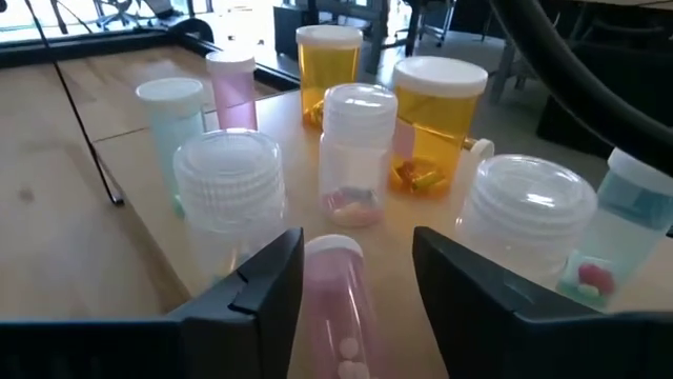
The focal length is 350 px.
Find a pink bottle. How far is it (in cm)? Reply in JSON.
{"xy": [229, 63], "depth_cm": 18.7}
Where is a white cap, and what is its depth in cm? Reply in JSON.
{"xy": [437, 77], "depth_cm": 15.8}
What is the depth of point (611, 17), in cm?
185.0
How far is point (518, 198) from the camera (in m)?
0.103
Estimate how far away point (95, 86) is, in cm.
45.8
